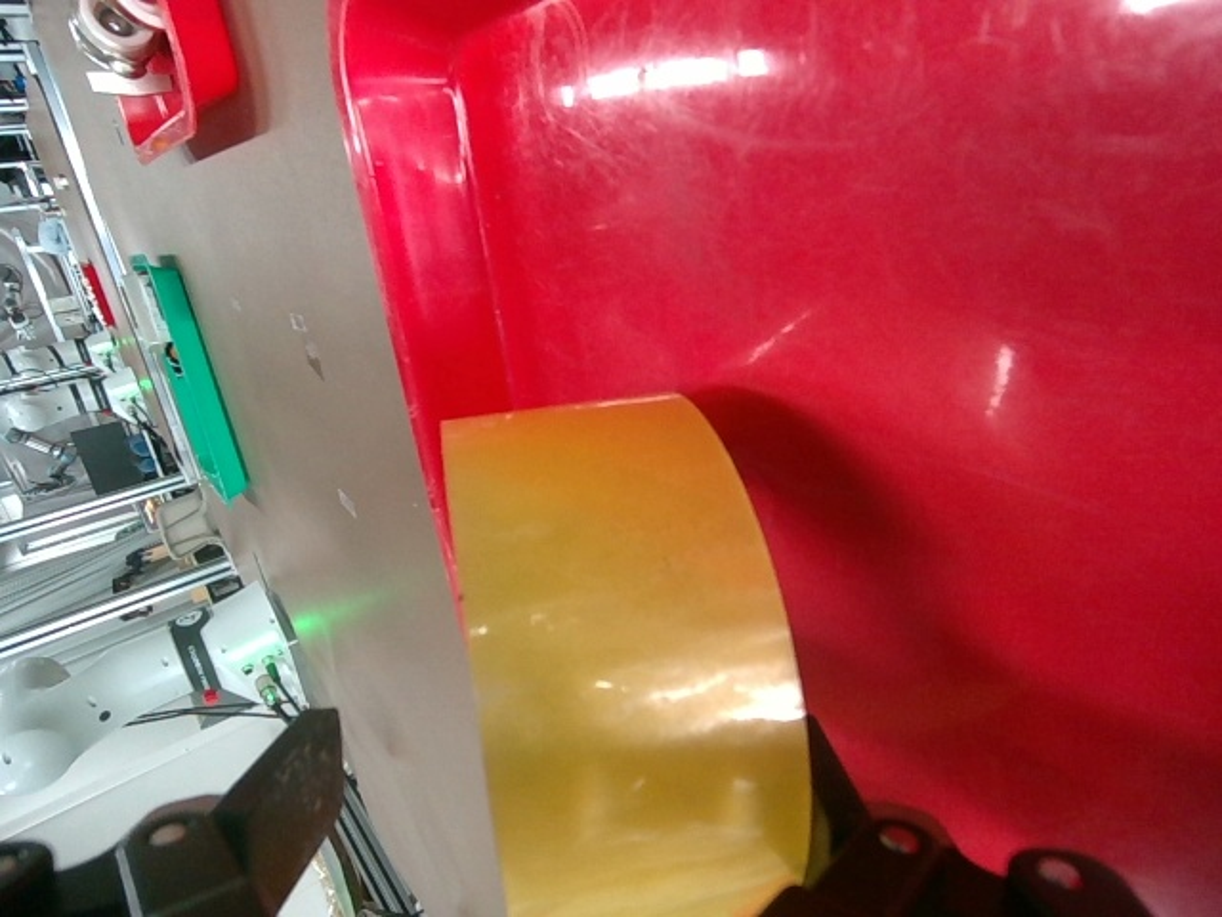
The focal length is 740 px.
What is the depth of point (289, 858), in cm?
12.5
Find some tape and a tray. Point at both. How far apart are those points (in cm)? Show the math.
Tape: pixel (611, 631), depth ≈ 11.2 cm
Tray: pixel (862, 289), depth ≈ 12.9 cm
Difference in the image plane ≈ 7.1 cm
Depth difference = 12.9 - 11.2 = 1.7 cm
Distance = sqrt(difference in the image plane^2 + depth difference^2) = sqrt(7.1^2 + 1.7^2) = 7.3 cm
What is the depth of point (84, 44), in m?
0.52
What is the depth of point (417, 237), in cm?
23.0
